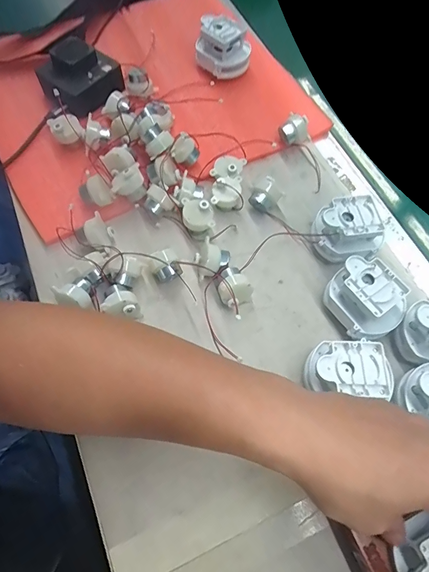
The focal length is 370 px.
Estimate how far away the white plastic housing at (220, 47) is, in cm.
47.3
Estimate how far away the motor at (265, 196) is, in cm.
40.2
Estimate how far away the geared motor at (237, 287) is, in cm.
35.2
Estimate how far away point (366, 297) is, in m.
0.317
